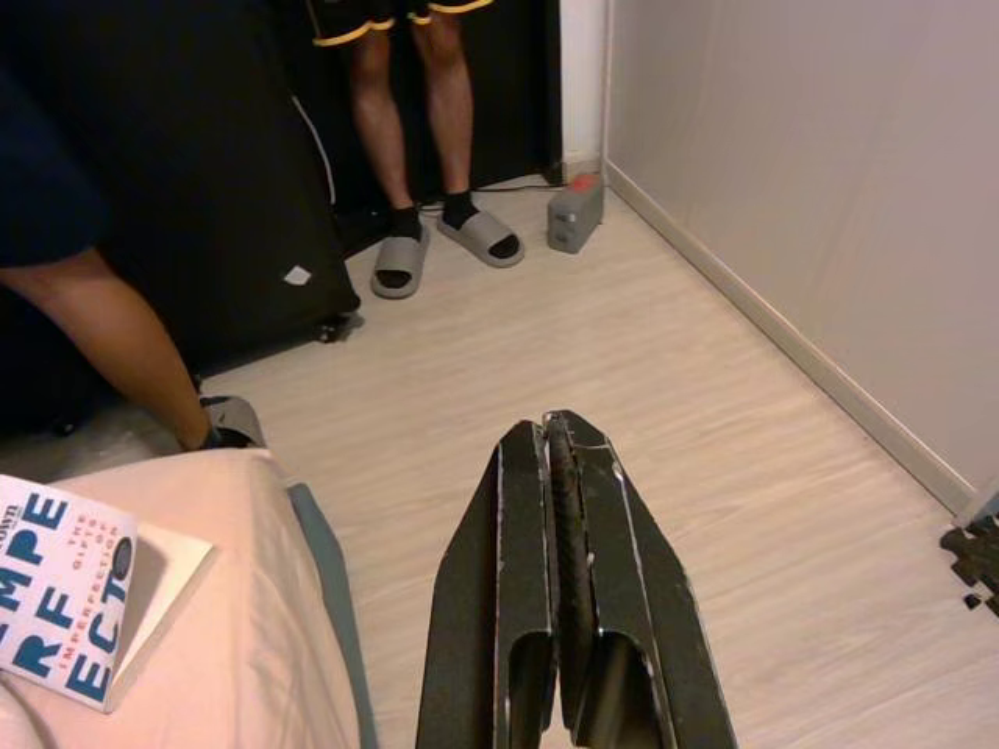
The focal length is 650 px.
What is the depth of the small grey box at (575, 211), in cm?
147.8
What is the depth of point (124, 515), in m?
0.537
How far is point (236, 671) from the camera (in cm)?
50.7
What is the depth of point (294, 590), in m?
0.611
